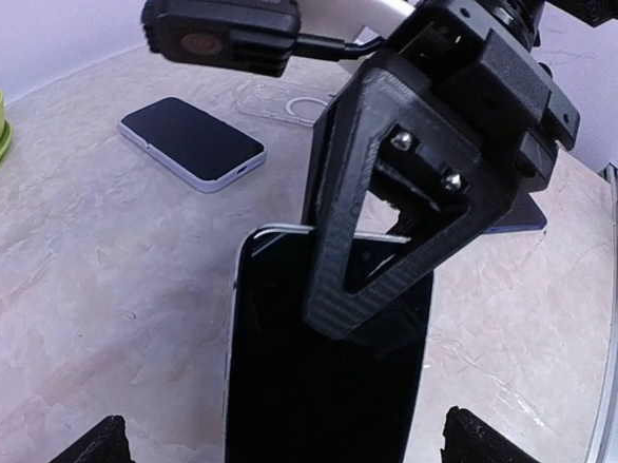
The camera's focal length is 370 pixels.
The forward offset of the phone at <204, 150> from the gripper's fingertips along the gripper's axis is twenty-five centimetres.
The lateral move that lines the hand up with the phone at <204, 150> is seven centimetres to the left.
